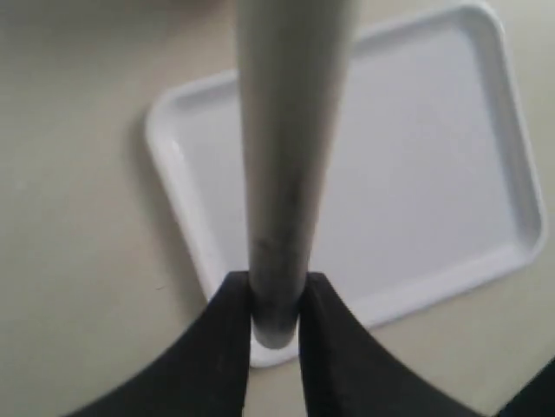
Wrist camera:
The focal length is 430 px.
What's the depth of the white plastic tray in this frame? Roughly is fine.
12 in
